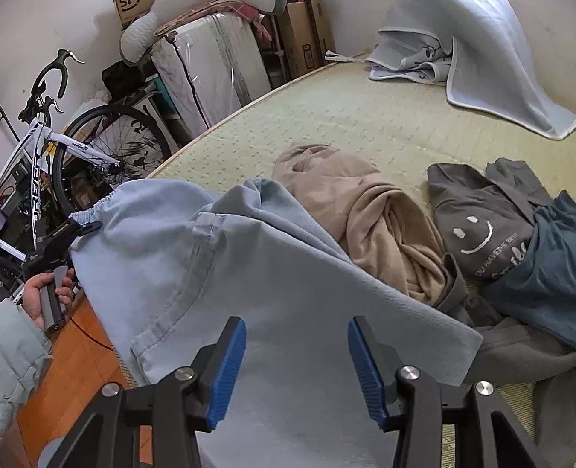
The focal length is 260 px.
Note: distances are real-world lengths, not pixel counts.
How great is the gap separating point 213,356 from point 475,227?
0.901 feet

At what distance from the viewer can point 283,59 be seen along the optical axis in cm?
113.4

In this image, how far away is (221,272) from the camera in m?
0.269

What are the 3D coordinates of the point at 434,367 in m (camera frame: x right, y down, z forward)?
(0.113, 0.100, 0.160)

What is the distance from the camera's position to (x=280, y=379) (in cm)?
21.0

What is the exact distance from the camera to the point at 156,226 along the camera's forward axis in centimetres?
37.0

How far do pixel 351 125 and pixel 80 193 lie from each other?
132.7cm

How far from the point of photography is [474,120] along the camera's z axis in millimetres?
457

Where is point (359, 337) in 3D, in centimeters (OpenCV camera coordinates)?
(2.8, 4.0, 9.5)

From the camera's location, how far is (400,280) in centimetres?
21.5

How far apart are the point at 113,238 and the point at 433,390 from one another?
47.4 cm

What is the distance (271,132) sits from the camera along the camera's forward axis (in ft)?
1.885

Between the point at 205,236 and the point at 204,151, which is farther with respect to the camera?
the point at 204,151

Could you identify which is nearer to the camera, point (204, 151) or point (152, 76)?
point (204, 151)

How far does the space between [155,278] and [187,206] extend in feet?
0.404

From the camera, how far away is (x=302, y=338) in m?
0.214

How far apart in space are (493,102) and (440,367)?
0.714 metres

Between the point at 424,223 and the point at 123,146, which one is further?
the point at 123,146

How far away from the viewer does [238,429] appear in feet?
0.619

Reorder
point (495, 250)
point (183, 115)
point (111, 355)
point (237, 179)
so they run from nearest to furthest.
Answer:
point (495, 250) < point (237, 179) < point (111, 355) < point (183, 115)

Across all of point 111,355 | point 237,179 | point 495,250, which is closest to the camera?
point 495,250

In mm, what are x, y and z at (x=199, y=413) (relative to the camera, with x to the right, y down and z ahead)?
(-26, 50, 59)

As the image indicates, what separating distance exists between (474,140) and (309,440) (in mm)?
567
